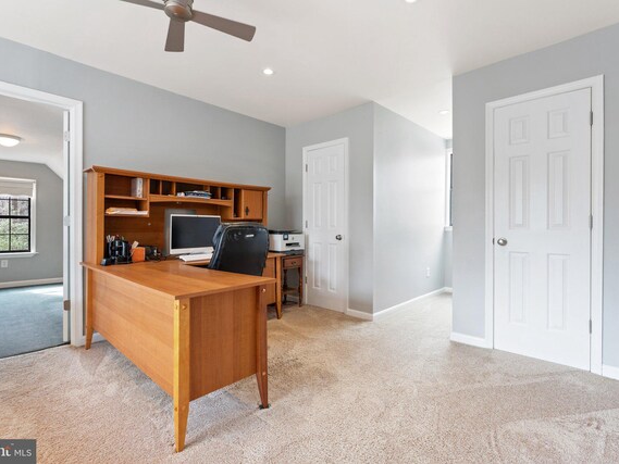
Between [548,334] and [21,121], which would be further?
[21,121]

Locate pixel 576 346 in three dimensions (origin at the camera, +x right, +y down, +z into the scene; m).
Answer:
(2.03, 0.87, 2.44)

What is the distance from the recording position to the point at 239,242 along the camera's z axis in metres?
2.43

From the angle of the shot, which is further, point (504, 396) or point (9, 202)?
point (9, 202)

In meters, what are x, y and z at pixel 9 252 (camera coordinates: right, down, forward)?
(-5.42, 0.37, 5.74)

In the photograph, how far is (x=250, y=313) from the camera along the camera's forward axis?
1.87 meters

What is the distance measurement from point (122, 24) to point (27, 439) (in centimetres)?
264

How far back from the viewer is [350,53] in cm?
270

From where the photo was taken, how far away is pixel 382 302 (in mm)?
3811

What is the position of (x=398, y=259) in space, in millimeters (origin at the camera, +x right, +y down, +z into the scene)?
(1154, 351, 4131)

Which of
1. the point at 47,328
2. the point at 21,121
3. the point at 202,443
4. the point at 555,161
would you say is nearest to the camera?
the point at 202,443

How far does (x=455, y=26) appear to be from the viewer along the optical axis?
2.32 metres

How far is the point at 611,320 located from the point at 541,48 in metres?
2.16

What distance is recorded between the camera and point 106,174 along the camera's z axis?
2940 millimetres

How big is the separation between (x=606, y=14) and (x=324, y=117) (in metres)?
2.74

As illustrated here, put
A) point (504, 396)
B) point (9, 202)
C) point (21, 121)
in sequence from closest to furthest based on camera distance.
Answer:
1. point (504, 396)
2. point (21, 121)
3. point (9, 202)

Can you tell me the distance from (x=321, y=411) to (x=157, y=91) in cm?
338

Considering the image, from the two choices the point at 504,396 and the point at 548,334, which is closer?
the point at 504,396

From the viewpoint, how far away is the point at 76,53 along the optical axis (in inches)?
106

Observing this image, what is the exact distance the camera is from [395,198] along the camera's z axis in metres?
4.07

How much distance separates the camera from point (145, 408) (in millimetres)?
1871

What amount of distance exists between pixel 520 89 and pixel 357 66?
4.56ft

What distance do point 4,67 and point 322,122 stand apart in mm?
3108
